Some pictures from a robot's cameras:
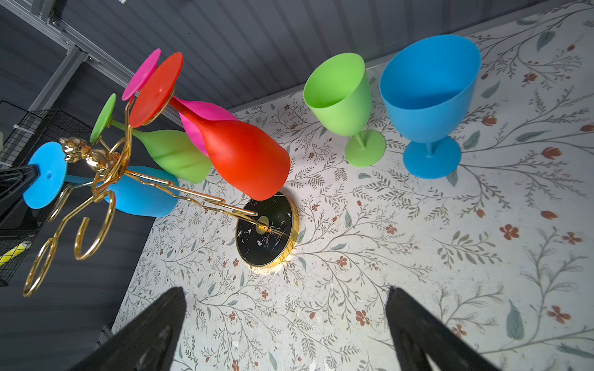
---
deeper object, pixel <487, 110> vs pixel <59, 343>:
pixel <59, 343>
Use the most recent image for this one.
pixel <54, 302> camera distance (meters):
0.59
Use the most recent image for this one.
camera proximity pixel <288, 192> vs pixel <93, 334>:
pixel <288, 192>
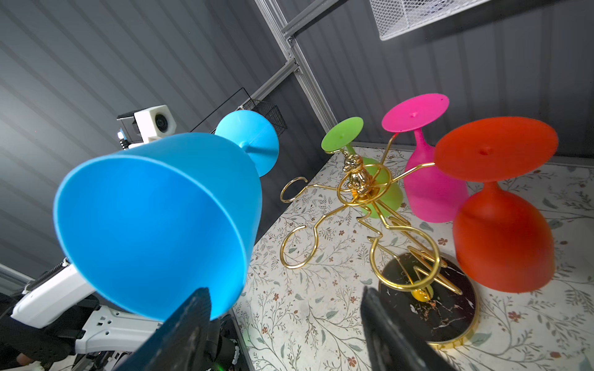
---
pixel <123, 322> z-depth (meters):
0.43
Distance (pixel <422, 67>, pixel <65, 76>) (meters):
0.88
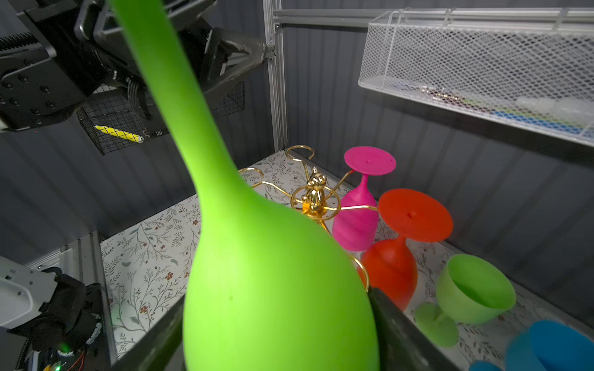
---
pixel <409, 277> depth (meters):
0.28
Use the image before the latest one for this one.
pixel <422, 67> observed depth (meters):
0.51
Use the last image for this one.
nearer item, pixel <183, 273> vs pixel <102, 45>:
pixel <102, 45>
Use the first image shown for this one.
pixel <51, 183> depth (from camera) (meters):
0.24
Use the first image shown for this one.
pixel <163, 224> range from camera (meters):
0.70
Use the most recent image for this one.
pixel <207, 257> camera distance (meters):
0.06
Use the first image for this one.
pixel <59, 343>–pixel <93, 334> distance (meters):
0.07
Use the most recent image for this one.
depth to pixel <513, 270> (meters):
0.48
